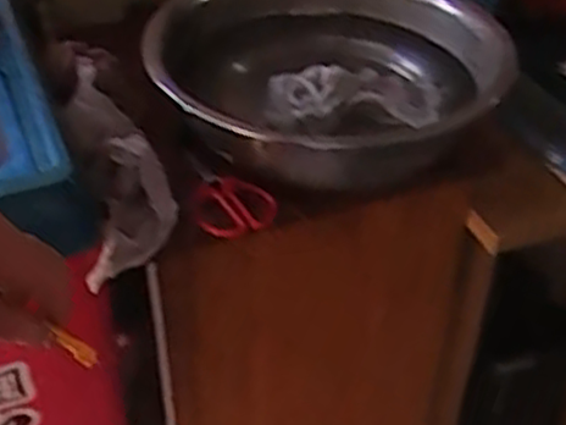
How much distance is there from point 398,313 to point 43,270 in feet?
1.700

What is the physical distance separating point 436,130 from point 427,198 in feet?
0.354

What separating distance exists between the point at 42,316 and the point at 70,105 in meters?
0.359

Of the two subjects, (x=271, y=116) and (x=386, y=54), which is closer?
(x=271, y=116)

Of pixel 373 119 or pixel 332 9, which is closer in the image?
pixel 373 119

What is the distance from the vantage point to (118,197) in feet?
2.390

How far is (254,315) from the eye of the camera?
2.672 feet

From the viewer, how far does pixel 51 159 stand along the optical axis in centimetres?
65.9

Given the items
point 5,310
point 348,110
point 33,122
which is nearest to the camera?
point 5,310

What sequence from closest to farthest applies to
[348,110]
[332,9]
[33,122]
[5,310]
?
[5,310]
[33,122]
[348,110]
[332,9]

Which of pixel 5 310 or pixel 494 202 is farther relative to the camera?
pixel 494 202

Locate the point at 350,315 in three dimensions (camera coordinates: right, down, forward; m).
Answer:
(0.067, 0.101, 0.840)

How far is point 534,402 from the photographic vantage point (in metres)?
1.065

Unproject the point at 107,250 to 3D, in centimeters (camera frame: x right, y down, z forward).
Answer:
(-13.6, 3.0, 66.7)

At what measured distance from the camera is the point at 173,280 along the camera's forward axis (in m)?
0.739

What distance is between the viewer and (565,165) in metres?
0.903

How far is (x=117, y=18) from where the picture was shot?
0.982 m

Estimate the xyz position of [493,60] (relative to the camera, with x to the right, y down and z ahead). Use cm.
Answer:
(20.7, -14.9, 83.2)

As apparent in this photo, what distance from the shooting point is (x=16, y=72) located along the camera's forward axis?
2.511 ft

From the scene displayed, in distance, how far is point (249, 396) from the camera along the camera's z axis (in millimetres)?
908

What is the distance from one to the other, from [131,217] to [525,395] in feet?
1.933

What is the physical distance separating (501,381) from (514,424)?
0.243ft

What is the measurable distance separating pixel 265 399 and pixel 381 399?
0.122 meters
